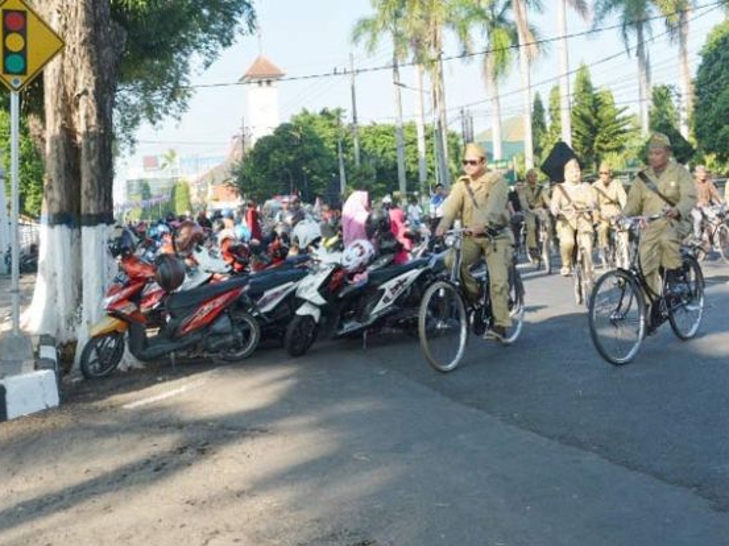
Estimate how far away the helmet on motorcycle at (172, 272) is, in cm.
963.3
